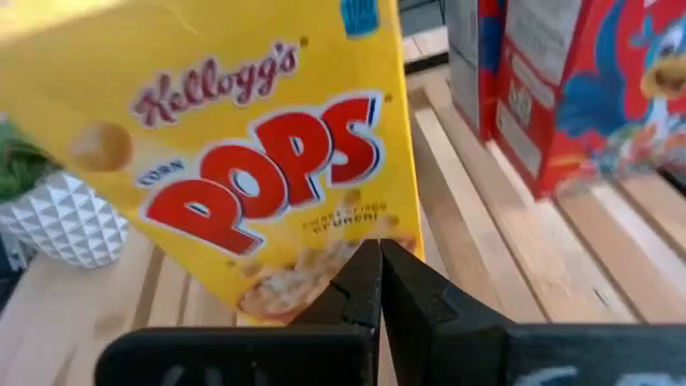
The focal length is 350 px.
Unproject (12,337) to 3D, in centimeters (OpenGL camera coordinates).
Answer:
(-37.6, -15.9, -38.4)

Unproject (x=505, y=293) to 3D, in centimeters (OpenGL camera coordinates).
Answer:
(5.8, -3.7, -13.0)

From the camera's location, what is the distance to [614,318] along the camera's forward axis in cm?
11.6

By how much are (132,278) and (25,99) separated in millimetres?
132

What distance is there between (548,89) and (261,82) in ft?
0.299

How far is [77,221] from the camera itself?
0.369m

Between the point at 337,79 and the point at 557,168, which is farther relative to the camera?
the point at 557,168

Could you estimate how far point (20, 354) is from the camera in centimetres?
36.7

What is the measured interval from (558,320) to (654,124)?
77 mm

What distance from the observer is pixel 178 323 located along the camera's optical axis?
6.05 inches

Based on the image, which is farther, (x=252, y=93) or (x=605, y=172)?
(x=605, y=172)

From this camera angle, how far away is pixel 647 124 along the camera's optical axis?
12.2 cm

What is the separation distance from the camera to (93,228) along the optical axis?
38.3 centimetres

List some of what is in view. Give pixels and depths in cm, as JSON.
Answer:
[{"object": "white pot", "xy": [64, 214], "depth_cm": 35.7}]

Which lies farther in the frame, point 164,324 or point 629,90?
point 164,324

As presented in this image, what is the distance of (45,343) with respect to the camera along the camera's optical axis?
36.8cm

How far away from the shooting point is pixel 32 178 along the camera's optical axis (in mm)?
343
